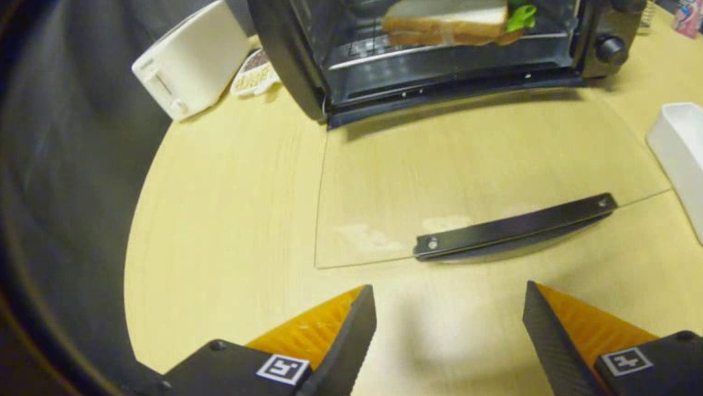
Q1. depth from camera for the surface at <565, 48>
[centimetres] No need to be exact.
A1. 20 cm

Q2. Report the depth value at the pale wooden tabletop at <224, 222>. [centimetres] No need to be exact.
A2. 33 cm

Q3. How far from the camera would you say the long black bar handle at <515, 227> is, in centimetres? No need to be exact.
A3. 19 cm

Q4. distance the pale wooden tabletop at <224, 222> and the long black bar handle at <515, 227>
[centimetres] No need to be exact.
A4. 30 cm

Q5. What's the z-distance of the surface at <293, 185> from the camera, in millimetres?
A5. 309 mm

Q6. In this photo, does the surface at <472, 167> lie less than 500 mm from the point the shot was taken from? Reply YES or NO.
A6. YES

